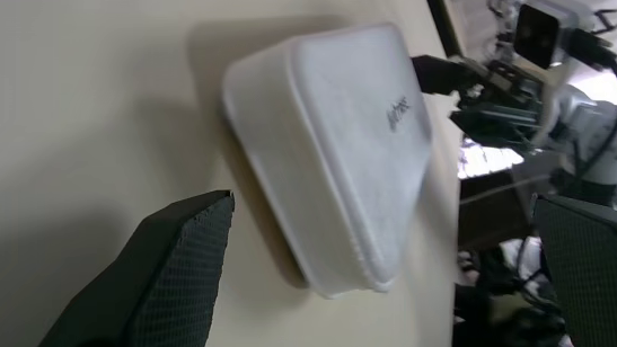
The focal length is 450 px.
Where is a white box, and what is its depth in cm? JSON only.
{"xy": [325, 110], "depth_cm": 12.8}
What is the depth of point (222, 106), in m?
0.14
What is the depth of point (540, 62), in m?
0.31
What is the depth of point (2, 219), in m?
0.08
